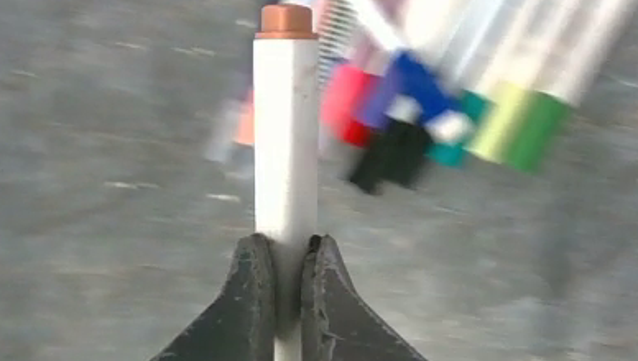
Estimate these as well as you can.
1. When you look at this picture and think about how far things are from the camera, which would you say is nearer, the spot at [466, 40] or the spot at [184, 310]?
Looks like the spot at [466, 40].
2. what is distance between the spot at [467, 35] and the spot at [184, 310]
About 17.6 centimeters apart.
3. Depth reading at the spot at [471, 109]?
Approximately 27.8 centimeters.
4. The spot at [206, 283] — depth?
32.8 centimeters, roughly.
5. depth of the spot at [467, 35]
It's about 28.5 centimeters away.
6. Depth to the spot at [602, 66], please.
It's 27.1 centimeters away.
